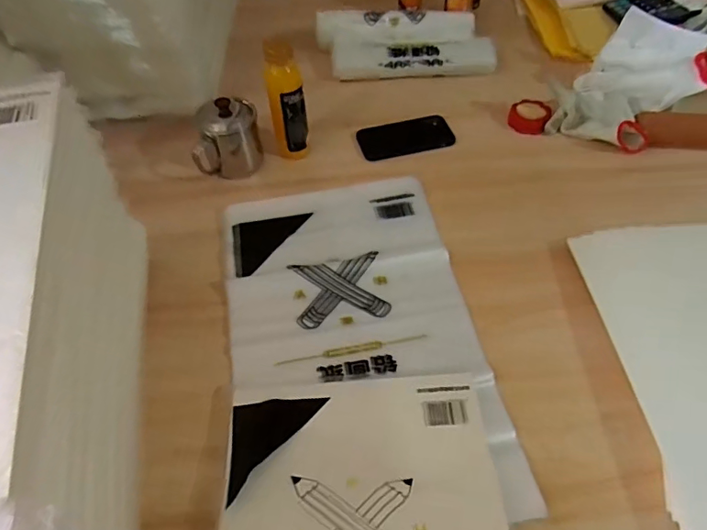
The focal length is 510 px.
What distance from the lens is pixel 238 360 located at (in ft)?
1.93

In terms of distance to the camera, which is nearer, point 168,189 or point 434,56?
point 168,189

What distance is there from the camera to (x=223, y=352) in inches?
23.67

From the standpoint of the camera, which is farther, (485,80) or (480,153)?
(485,80)

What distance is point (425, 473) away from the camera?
0.48m

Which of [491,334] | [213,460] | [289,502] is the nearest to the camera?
[289,502]

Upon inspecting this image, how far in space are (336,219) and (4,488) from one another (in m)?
0.52

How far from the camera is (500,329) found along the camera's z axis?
1.988ft

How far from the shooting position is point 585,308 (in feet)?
1.97

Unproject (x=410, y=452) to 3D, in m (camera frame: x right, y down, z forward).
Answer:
(0.054, 0.180, 0.493)

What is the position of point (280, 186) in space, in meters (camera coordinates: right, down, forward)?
(-0.112, -0.120, 0.784)

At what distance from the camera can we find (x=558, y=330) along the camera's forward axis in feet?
1.95

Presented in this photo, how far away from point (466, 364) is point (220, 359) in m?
0.28

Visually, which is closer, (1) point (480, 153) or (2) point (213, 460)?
(2) point (213, 460)

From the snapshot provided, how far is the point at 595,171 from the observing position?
756 millimetres

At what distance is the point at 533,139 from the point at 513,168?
0.223 feet

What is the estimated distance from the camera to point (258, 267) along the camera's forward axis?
2.172 feet

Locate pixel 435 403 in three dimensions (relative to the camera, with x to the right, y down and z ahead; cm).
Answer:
(8.4, 14.3, 53.4)

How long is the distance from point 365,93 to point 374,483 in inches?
25.41

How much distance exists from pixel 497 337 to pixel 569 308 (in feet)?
0.30

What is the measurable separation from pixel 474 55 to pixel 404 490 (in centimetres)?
73.4

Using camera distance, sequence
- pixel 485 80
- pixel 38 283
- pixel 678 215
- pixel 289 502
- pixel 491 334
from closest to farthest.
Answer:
pixel 38 283
pixel 289 502
pixel 491 334
pixel 678 215
pixel 485 80

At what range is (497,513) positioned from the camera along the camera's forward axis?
18.07 inches
